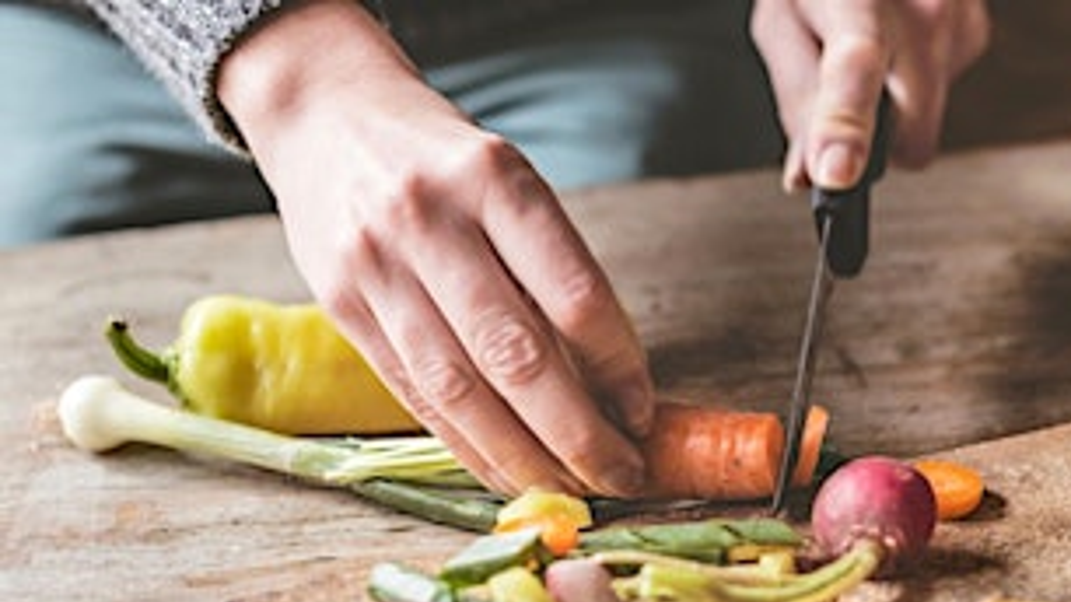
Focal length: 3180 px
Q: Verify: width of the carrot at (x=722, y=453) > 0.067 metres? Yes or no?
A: No.
